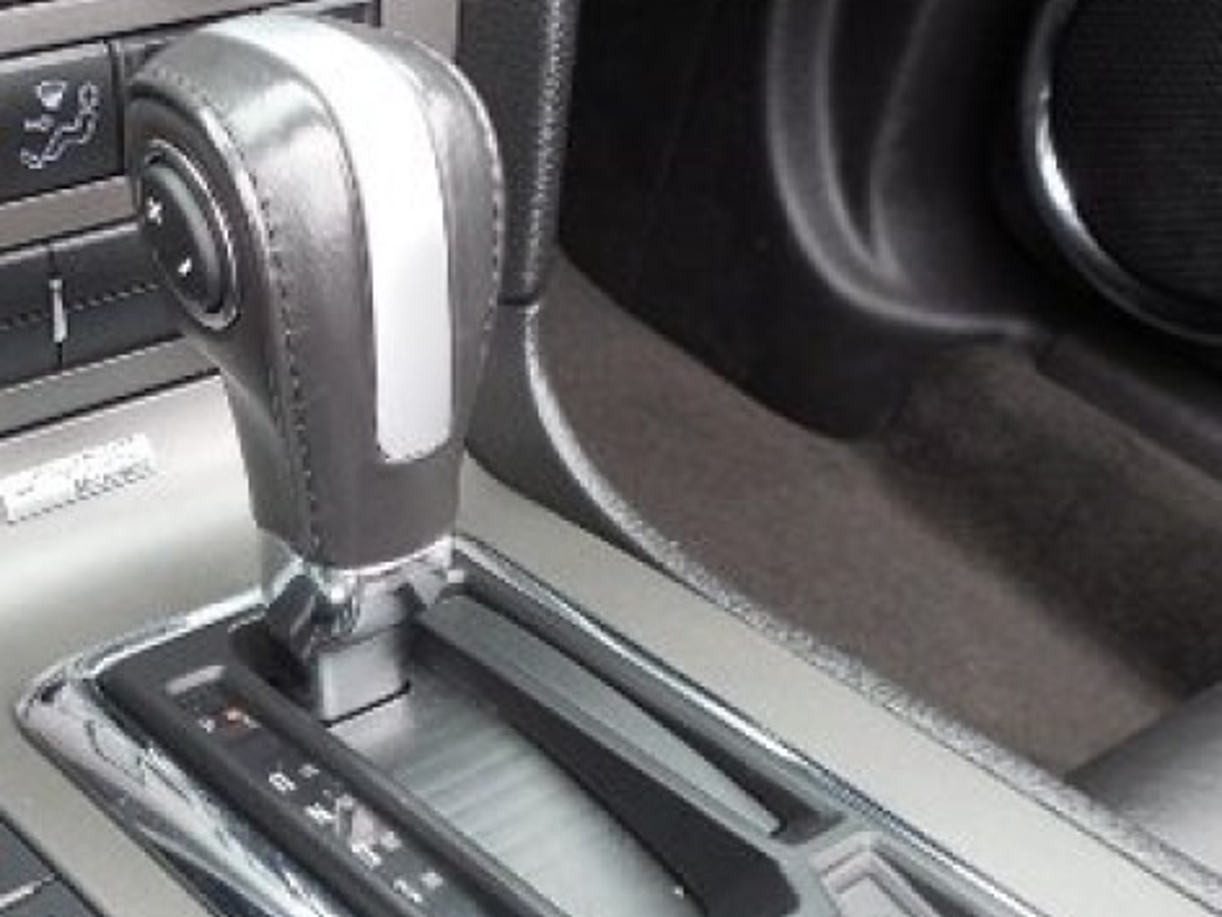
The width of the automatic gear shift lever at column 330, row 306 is 58 millimetres.
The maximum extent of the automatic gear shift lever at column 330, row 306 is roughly 128 millimetres.
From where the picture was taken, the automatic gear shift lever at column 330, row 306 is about 566 millimetres away.
